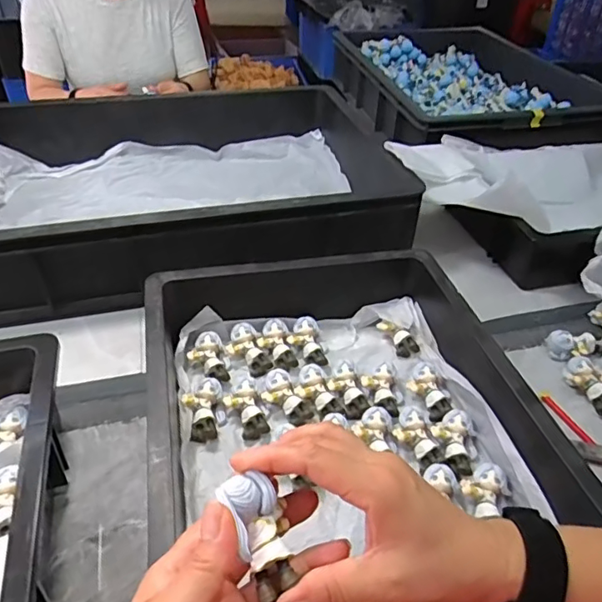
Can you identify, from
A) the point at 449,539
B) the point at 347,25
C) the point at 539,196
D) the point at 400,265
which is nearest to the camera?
the point at 449,539

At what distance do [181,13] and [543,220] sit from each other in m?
0.932

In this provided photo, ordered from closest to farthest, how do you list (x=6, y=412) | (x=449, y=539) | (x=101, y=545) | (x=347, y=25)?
(x=449, y=539) → (x=101, y=545) → (x=6, y=412) → (x=347, y=25)

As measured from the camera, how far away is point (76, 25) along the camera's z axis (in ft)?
3.606

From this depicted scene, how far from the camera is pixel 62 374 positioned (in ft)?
1.799

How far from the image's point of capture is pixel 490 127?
821 mm

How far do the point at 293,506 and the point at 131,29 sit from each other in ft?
3.791

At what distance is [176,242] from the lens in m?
0.601

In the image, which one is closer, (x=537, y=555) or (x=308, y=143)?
(x=537, y=555)

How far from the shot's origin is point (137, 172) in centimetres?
84.2

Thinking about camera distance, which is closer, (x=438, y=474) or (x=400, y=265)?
(x=438, y=474)

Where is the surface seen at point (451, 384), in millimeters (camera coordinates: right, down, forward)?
(153, 85, 530)

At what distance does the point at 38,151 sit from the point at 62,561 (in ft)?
2.140

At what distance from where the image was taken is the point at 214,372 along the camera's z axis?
530mm

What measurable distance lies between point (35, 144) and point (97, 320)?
38.4 cm

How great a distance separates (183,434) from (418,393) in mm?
237

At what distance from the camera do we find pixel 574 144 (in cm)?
81.0

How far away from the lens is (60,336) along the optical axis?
0.594 meters

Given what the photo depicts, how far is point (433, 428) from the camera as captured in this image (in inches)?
19.43

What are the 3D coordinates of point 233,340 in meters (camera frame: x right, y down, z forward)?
(-0.072, 0.042, 0.559)

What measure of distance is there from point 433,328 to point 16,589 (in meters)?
0.429

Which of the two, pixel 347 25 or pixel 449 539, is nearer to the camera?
pixel 449 539

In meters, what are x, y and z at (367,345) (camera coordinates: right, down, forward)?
(0.075, 0.050, 0.589)
